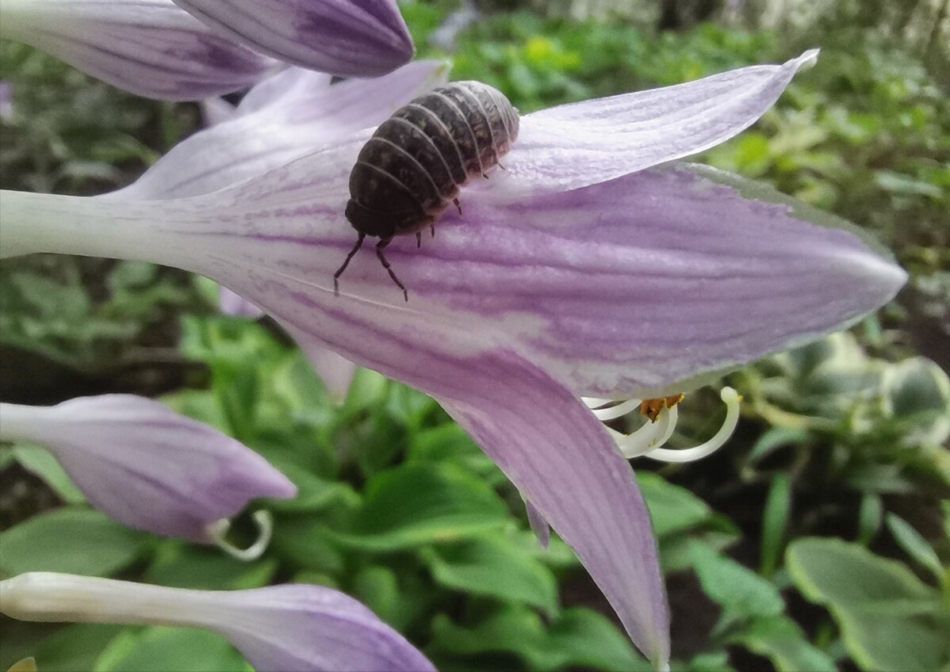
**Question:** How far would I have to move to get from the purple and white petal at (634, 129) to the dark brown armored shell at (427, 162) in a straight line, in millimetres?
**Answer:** Roughly 11 millimeters.

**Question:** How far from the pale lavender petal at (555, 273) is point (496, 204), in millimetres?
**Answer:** Roughly 5 millimeters.

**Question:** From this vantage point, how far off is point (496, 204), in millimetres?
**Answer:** Roughly 58 millimeters.

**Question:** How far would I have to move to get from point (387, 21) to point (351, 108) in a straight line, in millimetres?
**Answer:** Roughly 19 millimeters.

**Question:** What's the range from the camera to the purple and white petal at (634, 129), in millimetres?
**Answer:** Roughly 57 millimeters.

